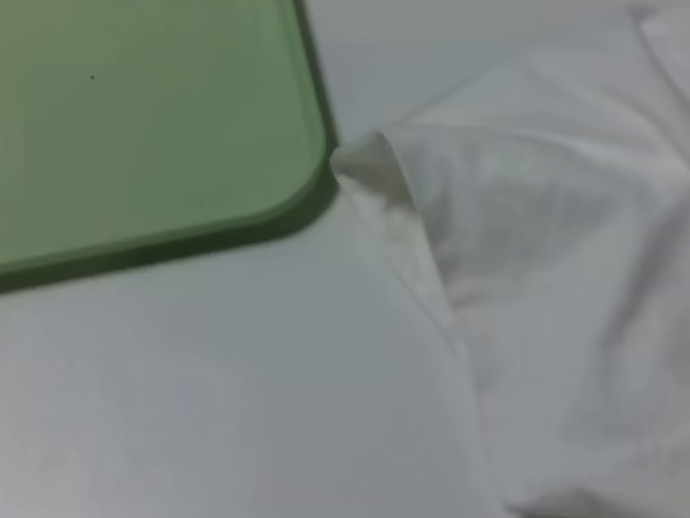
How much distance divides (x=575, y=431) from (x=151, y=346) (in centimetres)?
14.9

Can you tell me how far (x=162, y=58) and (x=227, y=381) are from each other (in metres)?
0.141

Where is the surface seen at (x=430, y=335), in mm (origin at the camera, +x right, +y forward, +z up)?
(30, 389, -27)

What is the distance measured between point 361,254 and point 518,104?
92 mm

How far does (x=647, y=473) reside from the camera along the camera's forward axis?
36.3cm

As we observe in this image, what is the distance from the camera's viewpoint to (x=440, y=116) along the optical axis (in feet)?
1.423

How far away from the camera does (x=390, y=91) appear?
44.0 centimetres

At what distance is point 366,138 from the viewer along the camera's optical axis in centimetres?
42.5

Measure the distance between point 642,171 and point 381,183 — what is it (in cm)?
10.0

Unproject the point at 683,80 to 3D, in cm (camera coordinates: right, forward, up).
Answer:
(13.3, 42.6, 7.0)

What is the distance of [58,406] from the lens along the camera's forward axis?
0.382 m

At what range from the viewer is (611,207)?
1.343 ft

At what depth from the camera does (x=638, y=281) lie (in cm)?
39.4

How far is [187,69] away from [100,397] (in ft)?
0.454

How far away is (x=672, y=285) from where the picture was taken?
393mm

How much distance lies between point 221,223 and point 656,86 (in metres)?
0.179

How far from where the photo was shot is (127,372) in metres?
0.387

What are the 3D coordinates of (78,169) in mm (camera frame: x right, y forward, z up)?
(-101, 421, 34)
